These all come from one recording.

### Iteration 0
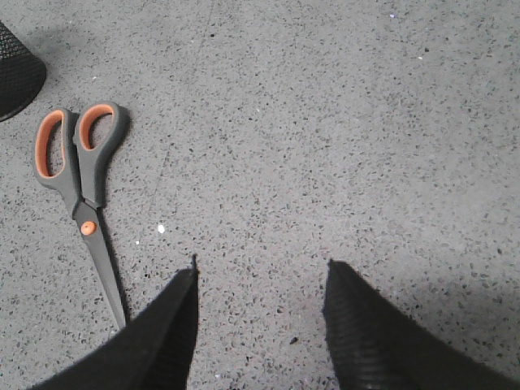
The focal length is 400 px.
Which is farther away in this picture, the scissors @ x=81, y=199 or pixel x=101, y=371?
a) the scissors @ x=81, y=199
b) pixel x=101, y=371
a
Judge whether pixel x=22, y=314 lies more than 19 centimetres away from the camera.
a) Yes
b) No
a
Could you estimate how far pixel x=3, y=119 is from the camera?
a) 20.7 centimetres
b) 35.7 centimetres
b

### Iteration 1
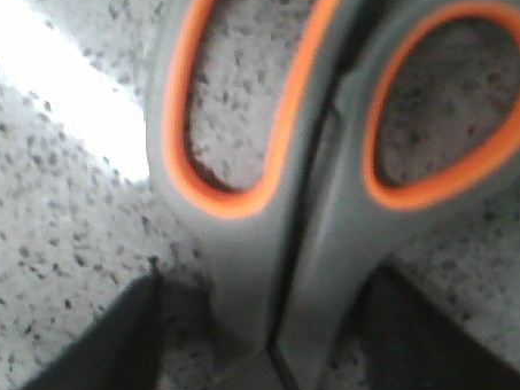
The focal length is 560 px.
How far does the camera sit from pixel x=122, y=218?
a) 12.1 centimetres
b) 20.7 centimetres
a
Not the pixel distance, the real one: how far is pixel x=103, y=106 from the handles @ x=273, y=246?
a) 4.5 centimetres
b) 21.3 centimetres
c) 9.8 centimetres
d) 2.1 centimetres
a
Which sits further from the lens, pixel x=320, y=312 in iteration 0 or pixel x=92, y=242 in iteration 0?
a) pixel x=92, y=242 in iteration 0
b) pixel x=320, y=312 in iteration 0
a
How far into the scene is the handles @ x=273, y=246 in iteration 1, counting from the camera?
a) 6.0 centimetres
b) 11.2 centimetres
b
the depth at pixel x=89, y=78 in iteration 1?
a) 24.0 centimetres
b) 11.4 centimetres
b
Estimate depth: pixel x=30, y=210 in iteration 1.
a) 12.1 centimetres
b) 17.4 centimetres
a
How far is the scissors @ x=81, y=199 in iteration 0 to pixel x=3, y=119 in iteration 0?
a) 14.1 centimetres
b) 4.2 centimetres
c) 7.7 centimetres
a
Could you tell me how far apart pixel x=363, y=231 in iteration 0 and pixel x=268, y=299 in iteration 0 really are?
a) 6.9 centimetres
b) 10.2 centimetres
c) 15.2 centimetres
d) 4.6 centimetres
a
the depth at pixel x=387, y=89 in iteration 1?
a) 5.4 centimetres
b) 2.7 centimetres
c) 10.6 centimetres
c
